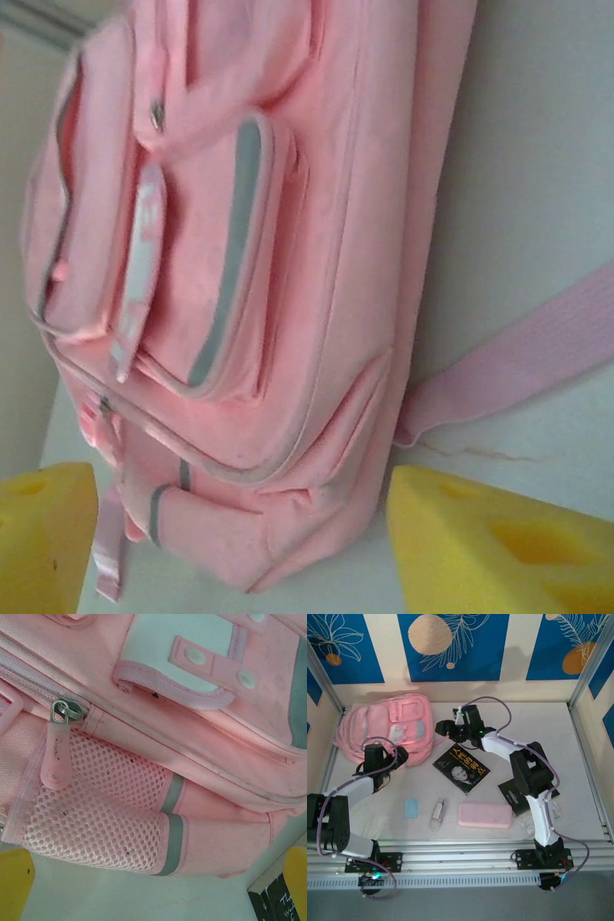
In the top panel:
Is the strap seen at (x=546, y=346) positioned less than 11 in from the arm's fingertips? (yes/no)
yes
